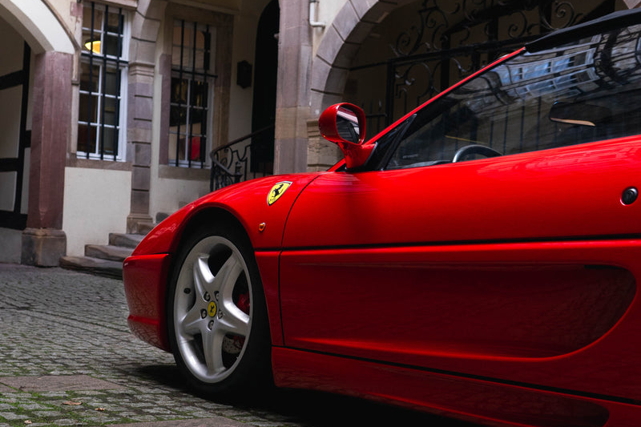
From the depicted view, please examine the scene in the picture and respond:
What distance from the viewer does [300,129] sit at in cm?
1133

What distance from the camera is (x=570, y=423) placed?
2.62m

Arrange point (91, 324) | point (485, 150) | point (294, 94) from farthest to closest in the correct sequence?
point (294, 94) → point (91, 324) → point (485, 150)

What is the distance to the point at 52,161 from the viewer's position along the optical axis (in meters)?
13.4

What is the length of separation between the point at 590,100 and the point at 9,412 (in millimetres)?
2159

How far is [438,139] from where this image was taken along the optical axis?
10.6ft

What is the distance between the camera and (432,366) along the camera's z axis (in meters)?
2.94

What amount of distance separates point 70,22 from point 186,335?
10379 mm

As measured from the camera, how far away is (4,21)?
50.4 ft

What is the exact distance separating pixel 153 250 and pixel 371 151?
4.34ft

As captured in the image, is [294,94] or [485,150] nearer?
[485,150]

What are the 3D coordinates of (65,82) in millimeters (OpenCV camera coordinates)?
(-3566, -1842, 13502)

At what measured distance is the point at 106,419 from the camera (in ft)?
10.9

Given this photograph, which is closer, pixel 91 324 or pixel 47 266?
pixel 91 324

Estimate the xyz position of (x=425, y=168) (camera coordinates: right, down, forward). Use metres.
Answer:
(0.33, -0.14, 3.12)

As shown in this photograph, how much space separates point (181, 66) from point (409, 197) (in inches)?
488

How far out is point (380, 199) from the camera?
126 inches

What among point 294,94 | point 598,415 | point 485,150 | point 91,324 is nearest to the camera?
point 598,415

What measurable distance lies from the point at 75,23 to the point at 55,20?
307 millimetres

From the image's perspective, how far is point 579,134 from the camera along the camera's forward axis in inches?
109

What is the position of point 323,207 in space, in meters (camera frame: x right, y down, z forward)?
(0.01, -0.02, 3.41)

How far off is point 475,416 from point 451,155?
82 cm

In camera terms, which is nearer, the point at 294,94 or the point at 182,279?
the point at 182,279
